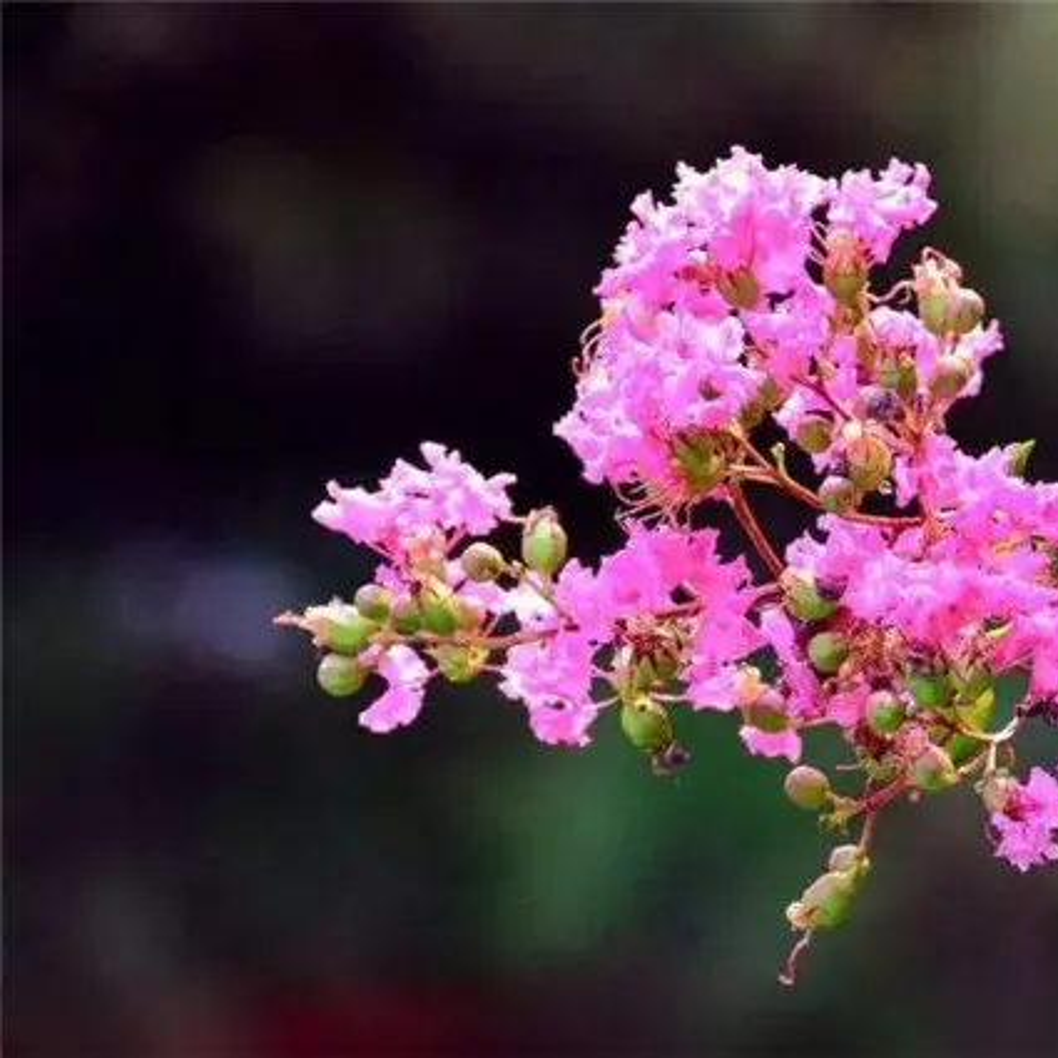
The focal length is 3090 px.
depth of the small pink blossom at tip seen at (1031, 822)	55.2 cm
